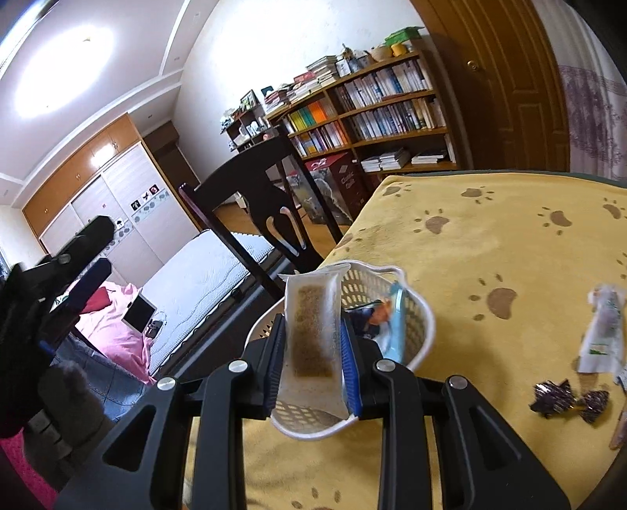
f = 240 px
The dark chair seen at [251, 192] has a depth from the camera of 73 centimeters.
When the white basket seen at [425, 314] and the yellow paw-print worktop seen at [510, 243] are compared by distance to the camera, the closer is the white basket.
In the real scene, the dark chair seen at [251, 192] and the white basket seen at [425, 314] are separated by 67 centimeters, point to point.
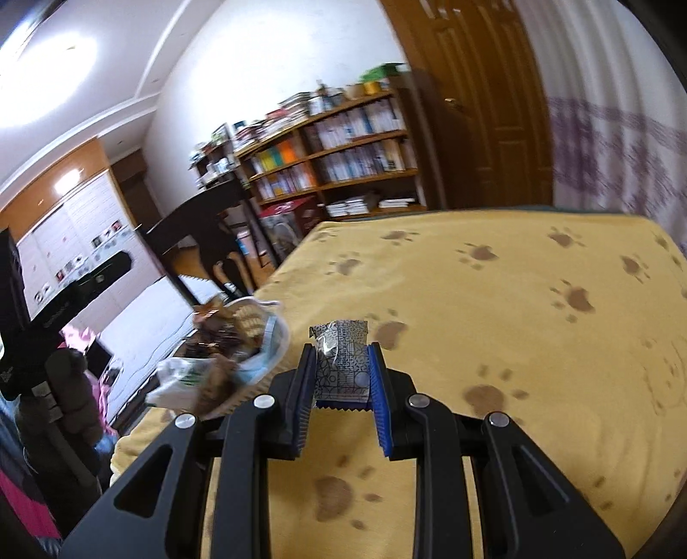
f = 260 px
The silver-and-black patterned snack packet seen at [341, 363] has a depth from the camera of 12 centimeters.
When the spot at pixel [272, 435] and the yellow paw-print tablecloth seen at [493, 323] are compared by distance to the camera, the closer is the spot at pixel [272, 435].
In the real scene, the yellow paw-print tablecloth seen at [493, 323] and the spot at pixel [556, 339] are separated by 8 centimeters, point to point.
